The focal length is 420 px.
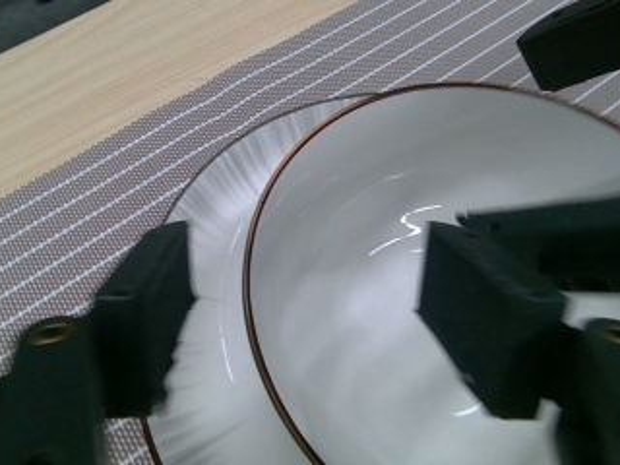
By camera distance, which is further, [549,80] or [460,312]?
[549,80]

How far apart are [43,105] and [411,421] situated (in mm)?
240

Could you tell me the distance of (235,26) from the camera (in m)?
0.248

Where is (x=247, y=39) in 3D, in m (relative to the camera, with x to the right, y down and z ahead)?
(-0.037, -0.113, 0.243)

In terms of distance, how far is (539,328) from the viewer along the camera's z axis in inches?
2.67

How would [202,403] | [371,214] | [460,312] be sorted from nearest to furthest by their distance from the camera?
[460,312] < [202,403] < [371,214]

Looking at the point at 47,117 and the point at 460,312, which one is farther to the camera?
the point at 47,117

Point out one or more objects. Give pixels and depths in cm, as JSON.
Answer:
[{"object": "white ribbed plate", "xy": [214, 320], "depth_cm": 15.8}]

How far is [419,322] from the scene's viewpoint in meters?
0.165

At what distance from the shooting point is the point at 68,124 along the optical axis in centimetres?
21.5

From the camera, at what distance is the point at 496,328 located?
72mm

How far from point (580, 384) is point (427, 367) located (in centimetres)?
9.8

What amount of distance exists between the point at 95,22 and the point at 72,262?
0.165 m

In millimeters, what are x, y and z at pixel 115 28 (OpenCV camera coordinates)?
(-120, -127, 249)

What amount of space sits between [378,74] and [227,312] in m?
0.151

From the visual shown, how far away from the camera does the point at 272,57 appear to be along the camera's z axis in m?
0.236

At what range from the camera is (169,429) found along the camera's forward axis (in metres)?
0.127

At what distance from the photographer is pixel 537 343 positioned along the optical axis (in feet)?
0.226
